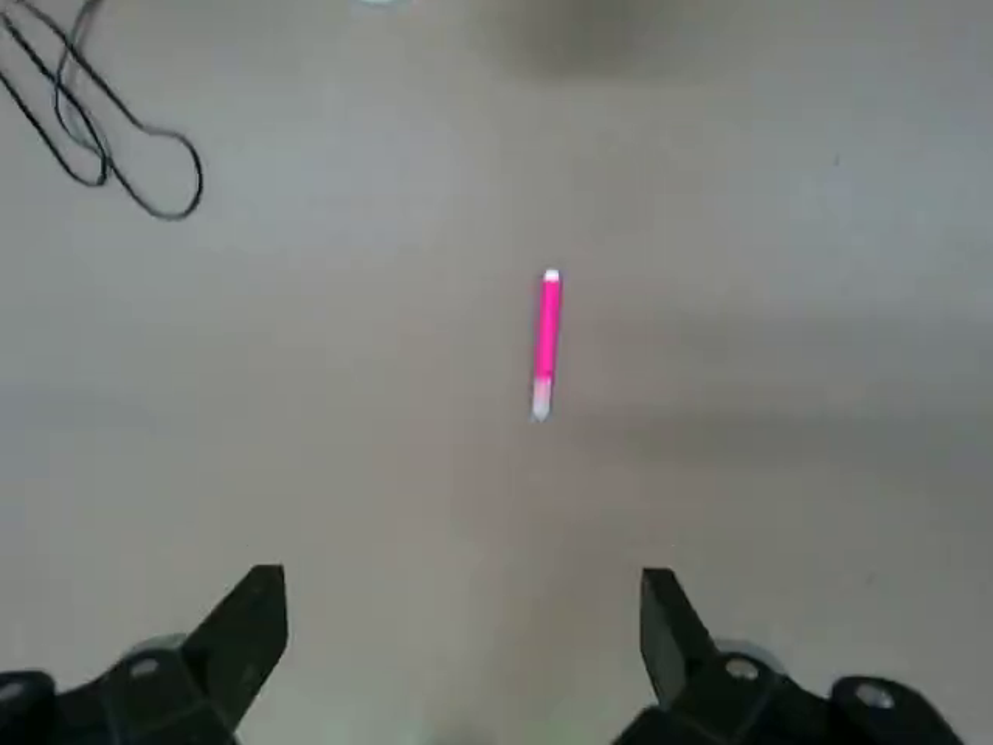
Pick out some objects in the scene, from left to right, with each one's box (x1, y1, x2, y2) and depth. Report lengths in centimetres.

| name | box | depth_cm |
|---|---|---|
| black cable | [0, 0, 203, 220] | 53.9 |
| pink pen | [532, 269, 562, 422] | 54.1 |

